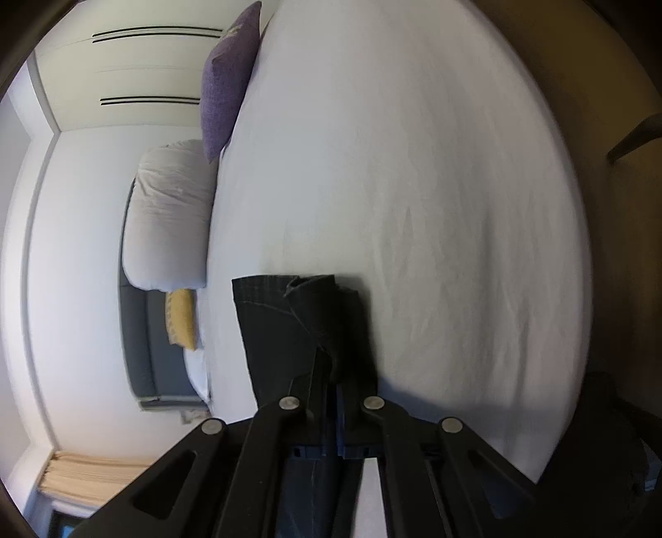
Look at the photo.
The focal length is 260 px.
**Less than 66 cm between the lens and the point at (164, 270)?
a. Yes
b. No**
b

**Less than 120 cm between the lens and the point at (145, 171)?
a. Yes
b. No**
a

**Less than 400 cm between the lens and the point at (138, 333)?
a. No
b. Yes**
b

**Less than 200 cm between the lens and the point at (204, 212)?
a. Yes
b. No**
a

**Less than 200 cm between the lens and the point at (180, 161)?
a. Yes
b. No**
a

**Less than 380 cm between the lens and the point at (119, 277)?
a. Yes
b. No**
a

